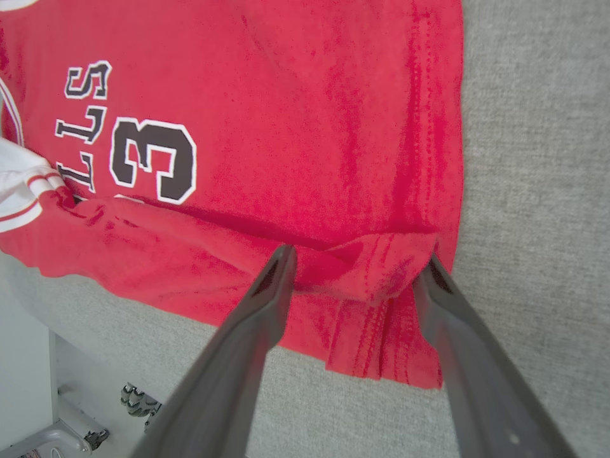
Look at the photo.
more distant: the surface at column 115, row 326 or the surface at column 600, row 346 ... surface at column 115, row 326
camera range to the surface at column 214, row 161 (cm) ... 16.6
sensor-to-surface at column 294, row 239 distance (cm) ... 14.6
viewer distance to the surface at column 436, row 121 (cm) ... 11.0
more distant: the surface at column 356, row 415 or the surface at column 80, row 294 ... surface at column 80, row 294
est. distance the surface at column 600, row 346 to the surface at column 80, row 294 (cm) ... 34.1
